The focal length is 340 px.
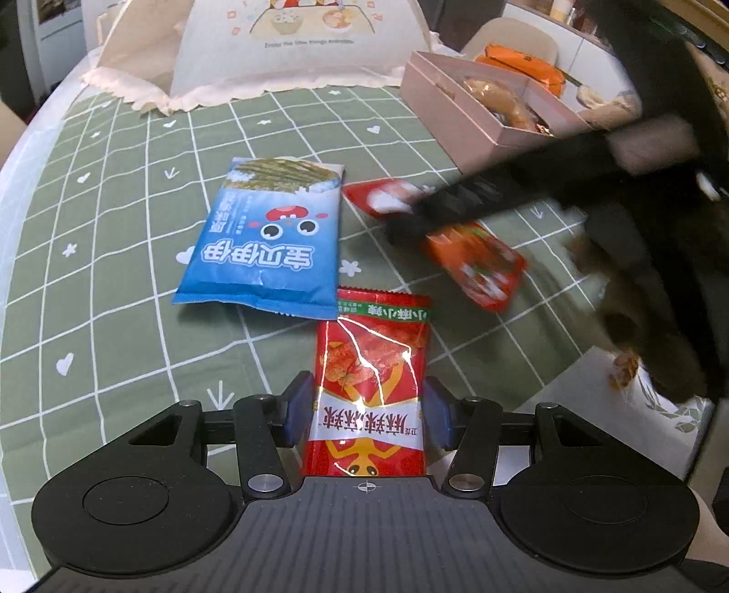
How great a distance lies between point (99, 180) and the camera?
22.6 centimetres

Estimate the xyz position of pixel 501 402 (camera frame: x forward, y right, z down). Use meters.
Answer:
(0.176, 0.077, 0.058)

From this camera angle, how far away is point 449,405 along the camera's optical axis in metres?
0.113

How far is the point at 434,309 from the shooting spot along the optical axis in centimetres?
20.4

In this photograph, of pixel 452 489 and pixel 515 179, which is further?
pixel 515 179

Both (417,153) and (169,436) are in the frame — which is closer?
(169,436)

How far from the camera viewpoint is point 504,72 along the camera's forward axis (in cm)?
36.0

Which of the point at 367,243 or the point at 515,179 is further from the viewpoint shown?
the point at 367,243

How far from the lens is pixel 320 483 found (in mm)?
62

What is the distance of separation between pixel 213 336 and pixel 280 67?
351 mm

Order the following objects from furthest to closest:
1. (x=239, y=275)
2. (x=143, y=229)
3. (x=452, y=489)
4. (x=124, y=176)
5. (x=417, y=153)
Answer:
(x=417, y=153) > (x=124, y=176) > (x=143, y=229) > (x=239, y=275) > (x=452, y=489)

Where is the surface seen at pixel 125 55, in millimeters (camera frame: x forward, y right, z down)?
(395, -459, -468)

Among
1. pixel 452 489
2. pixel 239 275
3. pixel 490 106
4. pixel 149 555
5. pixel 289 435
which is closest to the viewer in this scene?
pixel 149 555

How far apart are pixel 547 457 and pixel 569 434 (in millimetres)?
20

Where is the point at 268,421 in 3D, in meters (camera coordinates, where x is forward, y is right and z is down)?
(0.088, -0.027, 0.034)

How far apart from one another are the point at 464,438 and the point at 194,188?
252mm

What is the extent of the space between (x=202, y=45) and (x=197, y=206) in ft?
0.836

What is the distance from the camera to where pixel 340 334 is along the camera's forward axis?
16.3 cm

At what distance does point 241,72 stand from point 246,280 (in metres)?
0.314

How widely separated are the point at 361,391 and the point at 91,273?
7.73 inches

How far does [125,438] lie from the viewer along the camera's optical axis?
66 millimetres

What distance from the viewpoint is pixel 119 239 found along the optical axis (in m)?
0.196

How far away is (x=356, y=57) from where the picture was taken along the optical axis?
369 millimetres
